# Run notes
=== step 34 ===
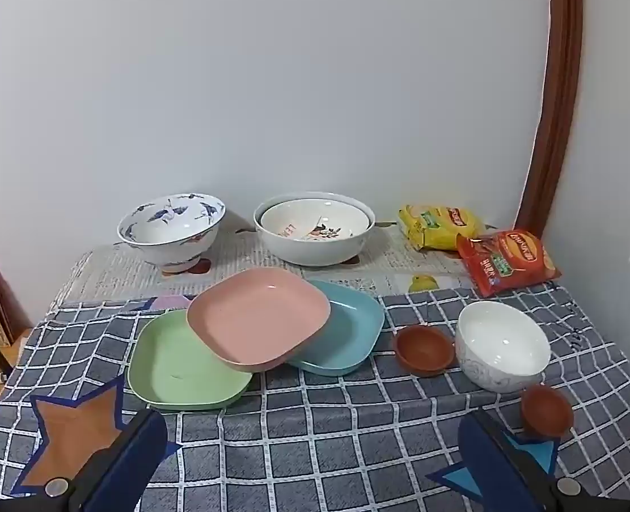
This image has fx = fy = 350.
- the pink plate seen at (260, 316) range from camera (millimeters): 396
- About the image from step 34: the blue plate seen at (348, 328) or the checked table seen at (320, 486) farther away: blue plate
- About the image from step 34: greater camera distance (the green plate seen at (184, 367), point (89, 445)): green plate seen at (184, 367)
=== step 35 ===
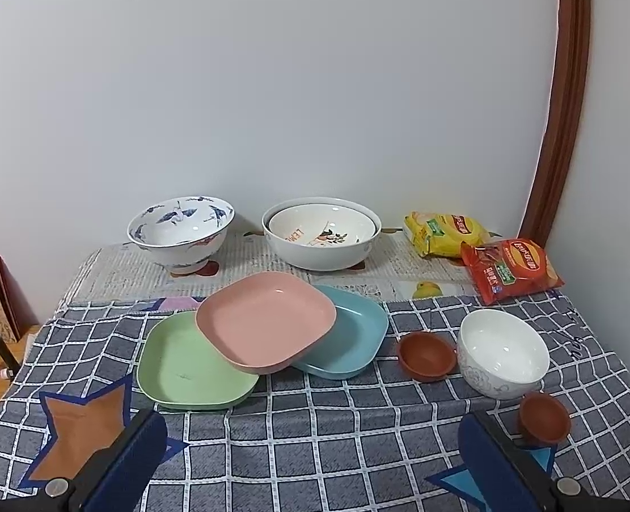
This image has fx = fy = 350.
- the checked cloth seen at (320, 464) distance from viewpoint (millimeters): 283
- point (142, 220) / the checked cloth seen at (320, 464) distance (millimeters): 483
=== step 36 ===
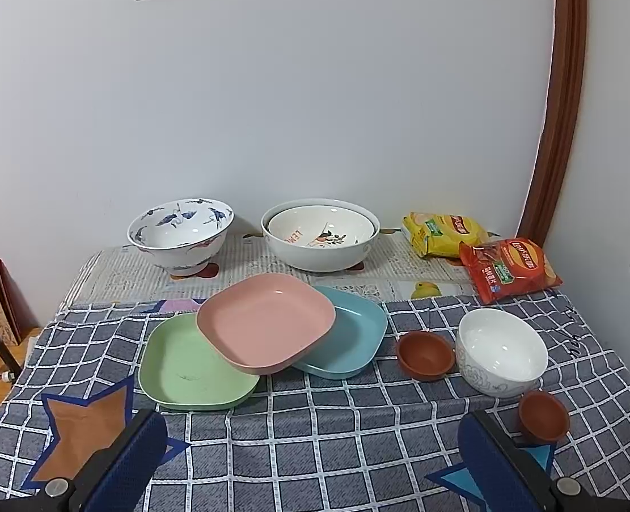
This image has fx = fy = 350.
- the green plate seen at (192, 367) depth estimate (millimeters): 381
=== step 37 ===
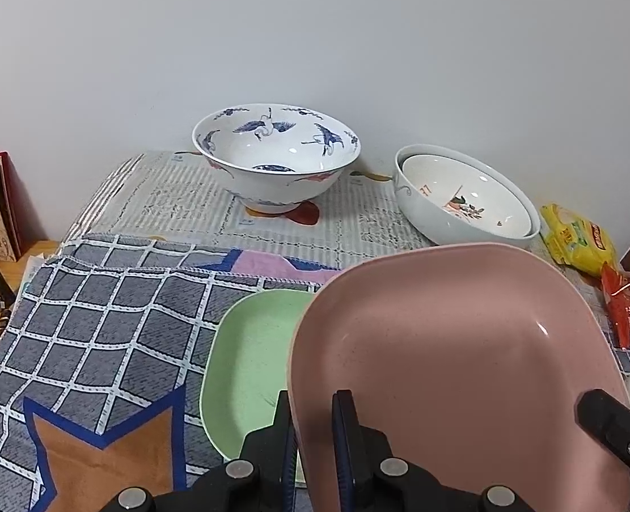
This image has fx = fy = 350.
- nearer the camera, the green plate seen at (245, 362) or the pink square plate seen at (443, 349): pink square plate
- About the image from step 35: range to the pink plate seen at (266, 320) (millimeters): 405
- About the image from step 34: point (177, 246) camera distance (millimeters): 470
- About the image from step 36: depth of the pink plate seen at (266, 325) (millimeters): 404
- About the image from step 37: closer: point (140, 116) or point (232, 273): point (232, 273)
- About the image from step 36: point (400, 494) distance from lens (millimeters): 255
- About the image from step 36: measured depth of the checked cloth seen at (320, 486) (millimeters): 263
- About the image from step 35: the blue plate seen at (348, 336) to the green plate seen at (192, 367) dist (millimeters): 197
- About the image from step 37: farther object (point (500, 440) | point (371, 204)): point (371, 204)
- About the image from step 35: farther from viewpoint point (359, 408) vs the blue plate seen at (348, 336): blue plate seen at (348, 336)
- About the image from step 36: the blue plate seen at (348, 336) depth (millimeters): 435
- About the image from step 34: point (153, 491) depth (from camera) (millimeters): 233
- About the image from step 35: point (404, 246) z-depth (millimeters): 652
